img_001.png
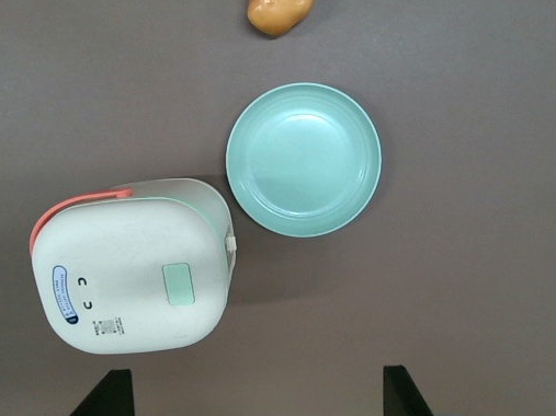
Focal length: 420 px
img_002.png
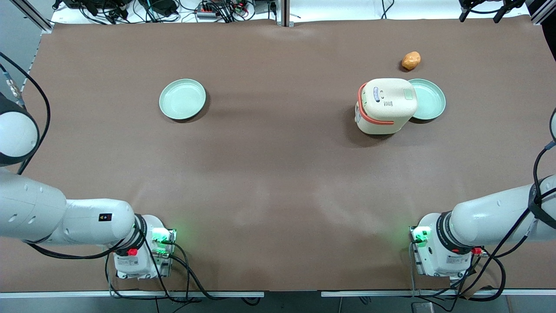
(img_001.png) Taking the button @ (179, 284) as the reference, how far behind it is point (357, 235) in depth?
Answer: ~17.9 cm
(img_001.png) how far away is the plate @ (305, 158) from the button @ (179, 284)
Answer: ~24.5 cm
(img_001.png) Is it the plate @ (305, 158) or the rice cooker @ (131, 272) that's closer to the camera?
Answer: the rice cooker
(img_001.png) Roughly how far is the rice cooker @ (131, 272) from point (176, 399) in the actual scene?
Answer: ~35.2 cm
